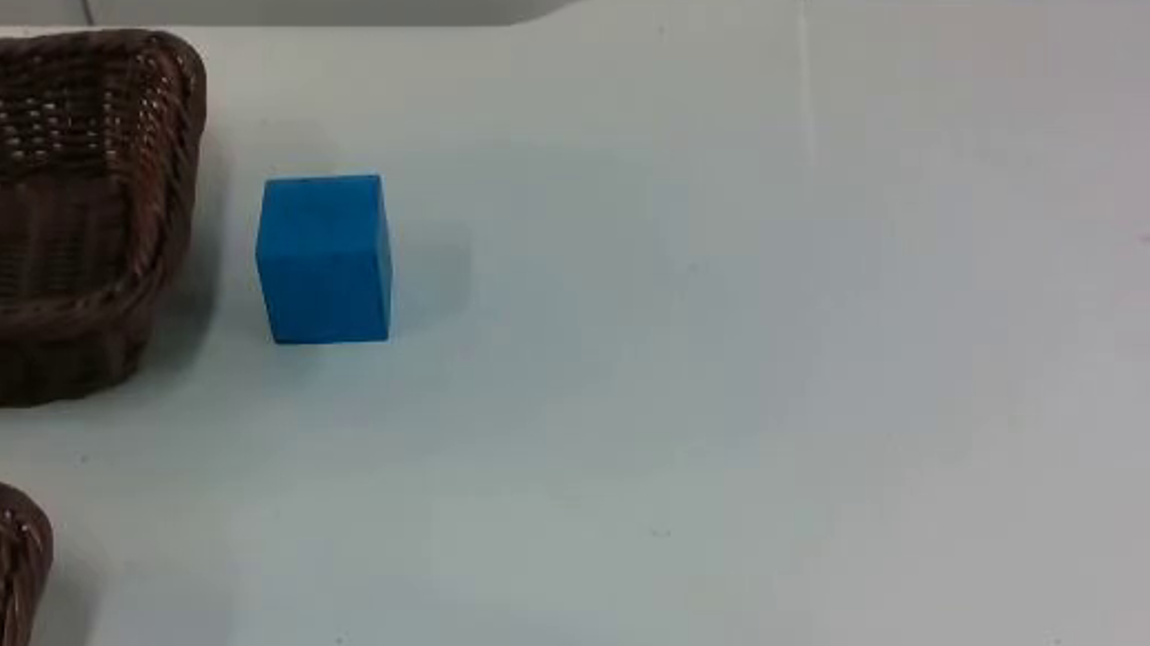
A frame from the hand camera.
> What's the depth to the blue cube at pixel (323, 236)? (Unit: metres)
0.538 m
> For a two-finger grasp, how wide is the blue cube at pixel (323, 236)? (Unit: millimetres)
53 mm
